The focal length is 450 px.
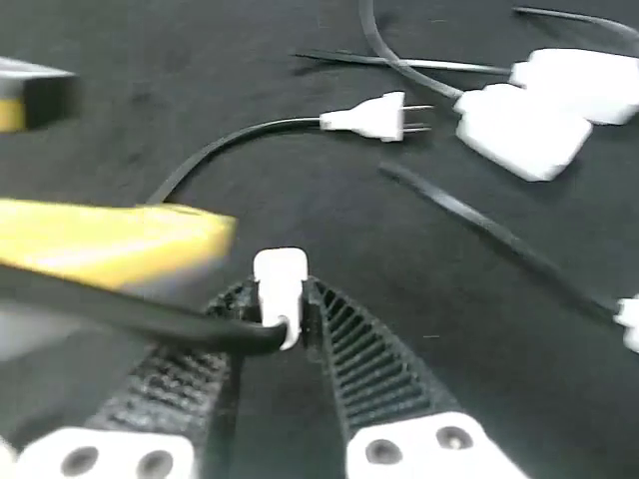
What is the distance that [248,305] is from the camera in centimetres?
11.9

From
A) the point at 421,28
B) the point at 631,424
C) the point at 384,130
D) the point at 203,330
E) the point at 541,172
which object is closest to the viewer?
the point at 203,330

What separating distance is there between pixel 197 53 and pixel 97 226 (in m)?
0.242

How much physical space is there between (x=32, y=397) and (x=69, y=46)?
0.227 m

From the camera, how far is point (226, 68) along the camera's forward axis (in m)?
0.285

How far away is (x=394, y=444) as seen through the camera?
3.02 inches

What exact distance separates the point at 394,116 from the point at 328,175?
47 mm

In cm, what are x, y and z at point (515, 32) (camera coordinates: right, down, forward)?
(11.8, -11.8, 26.6)

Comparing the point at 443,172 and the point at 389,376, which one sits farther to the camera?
the point at 443,172

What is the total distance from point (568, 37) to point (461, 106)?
0.269 feet

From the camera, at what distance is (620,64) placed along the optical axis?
23.0 centimetres

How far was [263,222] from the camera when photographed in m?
0.243

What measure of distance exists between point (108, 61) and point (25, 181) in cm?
9.4

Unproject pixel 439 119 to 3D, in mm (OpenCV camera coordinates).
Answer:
(70, -63, 252)

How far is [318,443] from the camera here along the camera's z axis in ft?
0.660

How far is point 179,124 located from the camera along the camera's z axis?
274 millimetres

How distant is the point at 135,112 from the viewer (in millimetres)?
281

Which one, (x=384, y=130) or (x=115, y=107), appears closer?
(x=384, y=130)

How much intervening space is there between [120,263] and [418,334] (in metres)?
0.162

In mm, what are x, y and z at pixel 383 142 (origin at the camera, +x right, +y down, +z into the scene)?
(39, -51, 252)

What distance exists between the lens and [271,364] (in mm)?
216

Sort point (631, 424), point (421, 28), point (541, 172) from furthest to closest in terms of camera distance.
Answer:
point (421, 28) > point (541, 172) > point (631, 424)

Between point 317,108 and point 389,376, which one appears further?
point 317,108
